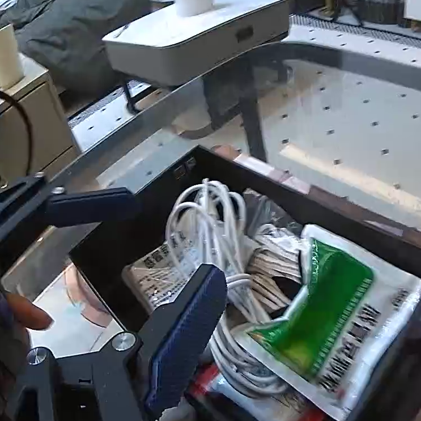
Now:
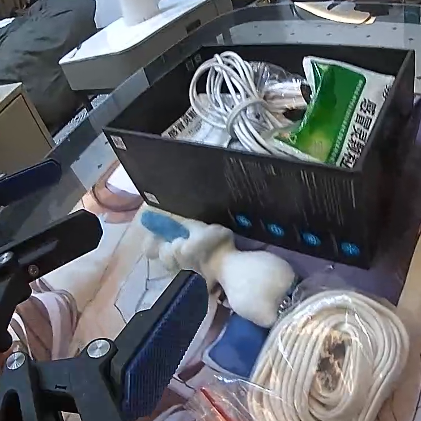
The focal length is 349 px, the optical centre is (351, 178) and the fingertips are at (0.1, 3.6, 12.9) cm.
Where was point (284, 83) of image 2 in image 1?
[282, 235]
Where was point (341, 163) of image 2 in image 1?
[318, 383]
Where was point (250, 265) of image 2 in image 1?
out of view
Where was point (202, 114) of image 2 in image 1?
[175, 257]
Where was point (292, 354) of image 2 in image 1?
out of view
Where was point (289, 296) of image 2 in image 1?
out of view
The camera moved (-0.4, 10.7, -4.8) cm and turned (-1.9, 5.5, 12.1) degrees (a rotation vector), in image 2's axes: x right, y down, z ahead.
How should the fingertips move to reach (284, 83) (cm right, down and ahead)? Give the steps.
Same point in image 1: (282, 235)
Lens distortion: small
Corrected for the turn = (282, 235) rotated by (1.9, -5.5, -12.1) degrees = (260, 241)
Disparity in y = 241 - 83 = 158 px
Pixels from centre = 241 - 178 = 63 px
Depth = (focal length × move down - pixels from centre × move ahead) / disparity = (349 × 10.7 - 63 × (-4.8)) / 158 = (3734.3 - (-302.4)) / 158 = 4036.7 / 158 = 25.5 cm
Right of the camera ≈ -5.1 cm
Down from the camera ≈ -7.3 cm
Offset = (right, down, depth) - fingertips = (-5.1, -7.3, 25.5) - (0.1, 3.6, 12.9) = (-5.2, -10.9, 12.6) cm
If I closed now, would that point be between the fingertips? no
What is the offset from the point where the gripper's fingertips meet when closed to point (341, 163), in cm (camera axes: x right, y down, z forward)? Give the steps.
Same point in image 1: (318, 383)
Lens distortion: too large to triangulate
Estimated depth ≈ 20.0 cm
Right of the camera = (x - centre x) × depth / focal length = (341 - 351) × 20.0 / 349 = -0.6 cm
Down from the camera = (y - centre y) × depth / focal length = (163 - 178) × 20.0 / 349 = -0.9 cm
Offset = (right, down, depth) - fingertips = (-0.6, -0.9, 20.0) - (0.1, 3.6, 12.9) = (-0.7, -4.5, 7.1) cm
If I closed now, would that point be between the fingertips? no
